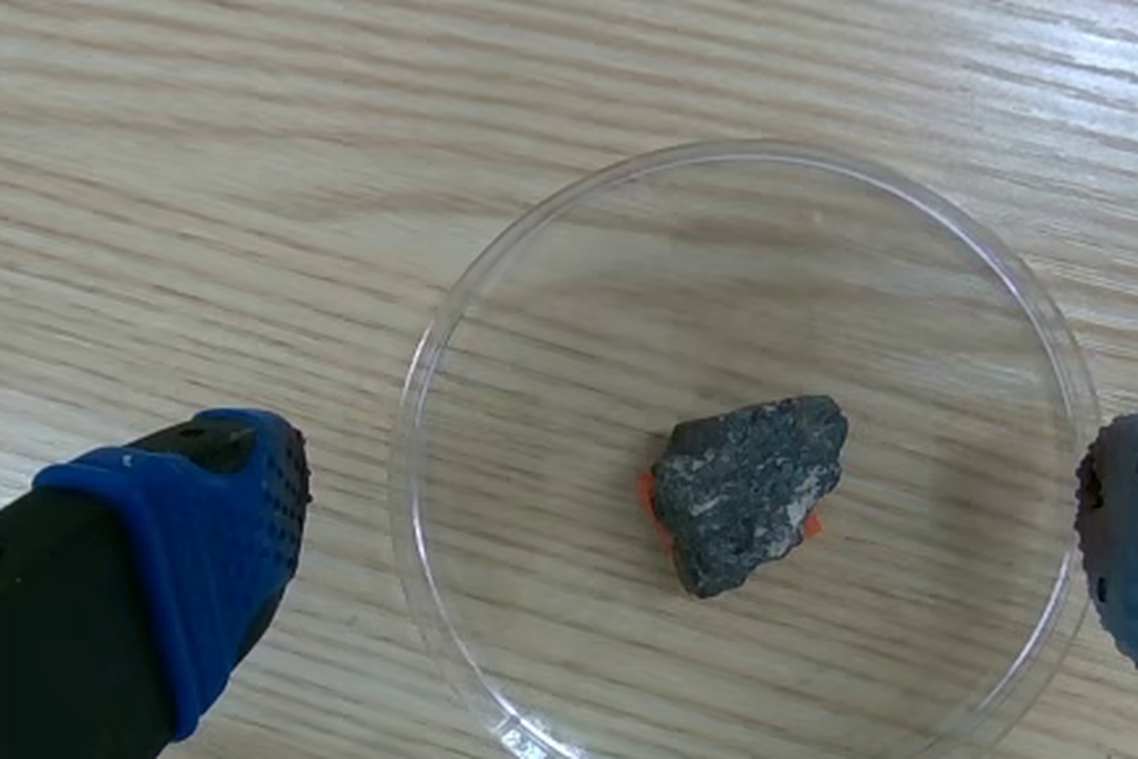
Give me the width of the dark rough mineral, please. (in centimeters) 2.5 cm
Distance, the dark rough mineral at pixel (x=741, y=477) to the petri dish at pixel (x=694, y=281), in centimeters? 2.8 cm
